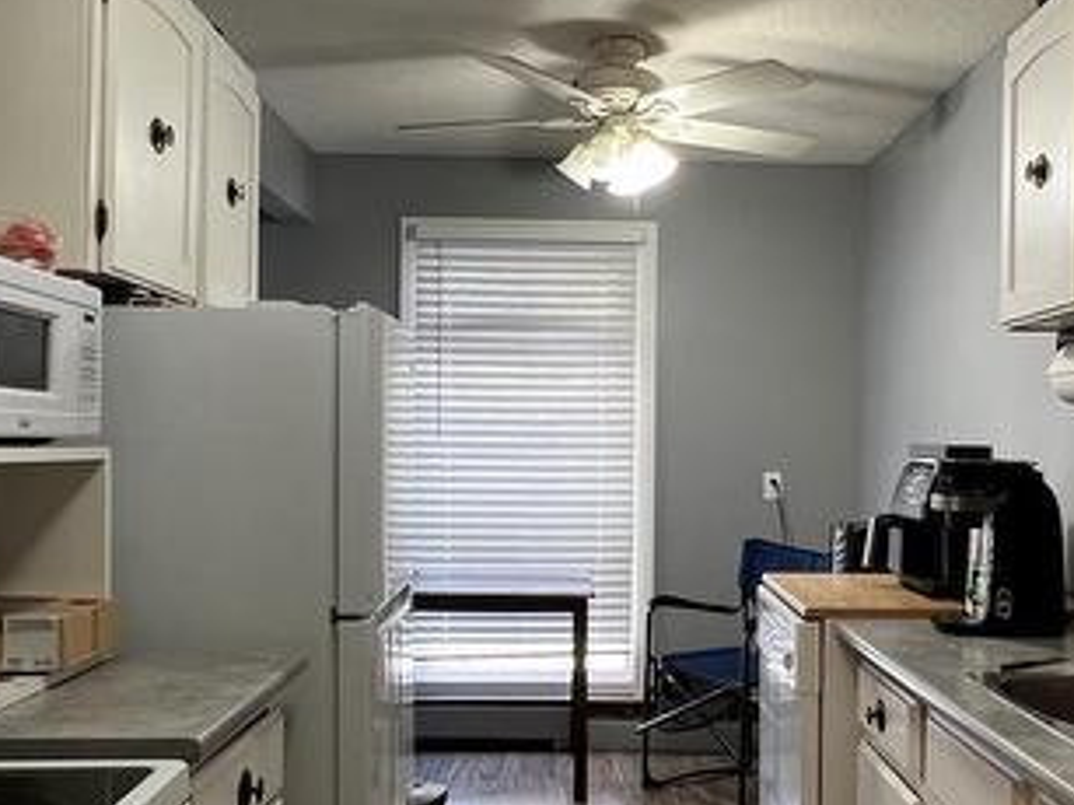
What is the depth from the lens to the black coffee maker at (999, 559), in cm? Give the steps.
Edges: (1003, 461), (1003, 635)
Actual span across the line of sight ≈ 33.5 cm
Span in pixels = 635 − 461 = 174 px
Focal length ≈ 1190 px
Depth = focal length × actual span ÷ span in pixels = 1190 × 33.5 ÷ 174 = 229.1 cm
